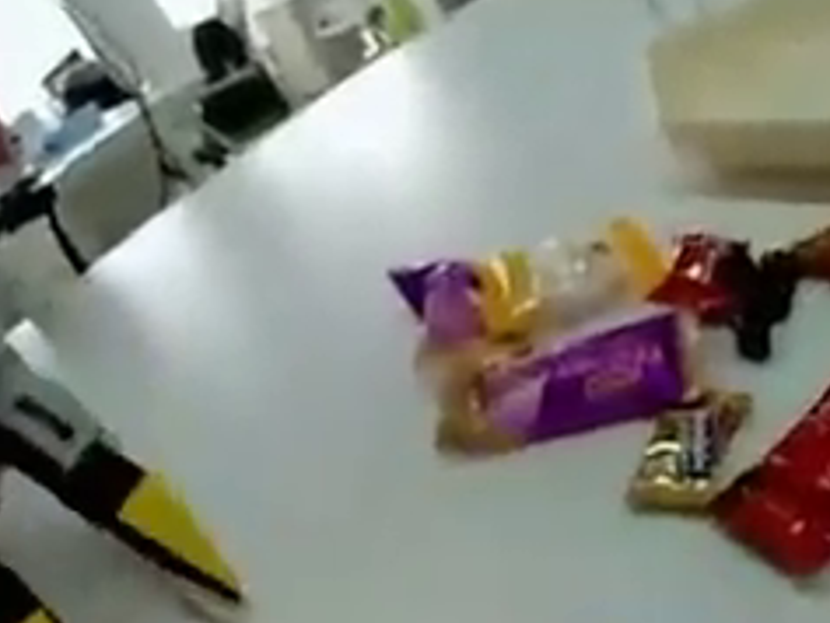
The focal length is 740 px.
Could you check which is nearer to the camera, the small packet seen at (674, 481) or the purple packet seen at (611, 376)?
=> It looks like the small packet is nearer.
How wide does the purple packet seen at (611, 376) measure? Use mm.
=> 27 mm, roughly.
